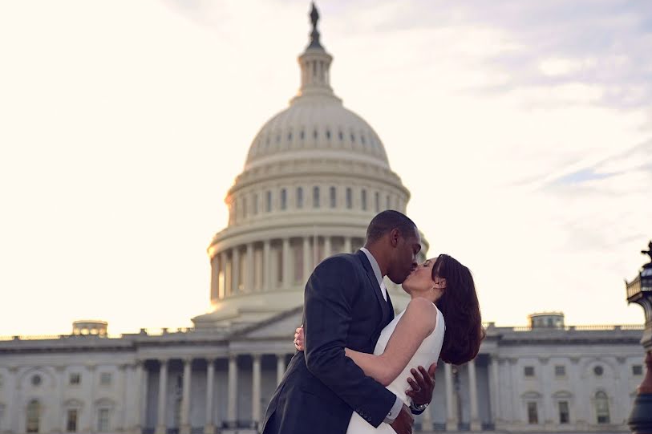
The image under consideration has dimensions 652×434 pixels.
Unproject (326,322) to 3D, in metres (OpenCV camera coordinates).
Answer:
(0.00, 0.82, 6.78)

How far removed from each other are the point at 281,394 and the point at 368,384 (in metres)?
0.94

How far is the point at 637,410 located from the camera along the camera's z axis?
3171 cm

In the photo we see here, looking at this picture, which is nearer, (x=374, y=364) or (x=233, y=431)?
(x=374, y=364)

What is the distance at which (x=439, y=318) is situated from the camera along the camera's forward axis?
23.5 ft

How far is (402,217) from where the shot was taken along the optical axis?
7.60 meters

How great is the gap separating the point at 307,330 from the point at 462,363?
1.85 metres

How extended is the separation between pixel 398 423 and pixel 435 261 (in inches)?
56.6

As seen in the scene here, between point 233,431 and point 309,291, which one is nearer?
point 309,291

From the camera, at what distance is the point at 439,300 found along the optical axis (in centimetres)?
751

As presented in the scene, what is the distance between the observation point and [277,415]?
7.23m

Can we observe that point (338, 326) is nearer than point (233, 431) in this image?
Yes

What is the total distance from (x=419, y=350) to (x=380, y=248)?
1.08 m

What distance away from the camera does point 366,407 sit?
670 centimetres

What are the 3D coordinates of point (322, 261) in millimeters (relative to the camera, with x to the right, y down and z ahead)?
(-26, 373, 7300)

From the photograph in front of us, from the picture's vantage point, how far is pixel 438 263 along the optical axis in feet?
24.6

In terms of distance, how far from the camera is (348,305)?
22.9ft

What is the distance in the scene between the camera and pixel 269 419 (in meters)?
7.40

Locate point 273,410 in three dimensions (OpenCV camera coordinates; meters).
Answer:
(-0.44, 1.61, 7.35)

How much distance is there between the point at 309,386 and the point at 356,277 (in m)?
0.94

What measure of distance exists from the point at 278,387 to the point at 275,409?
0.27m
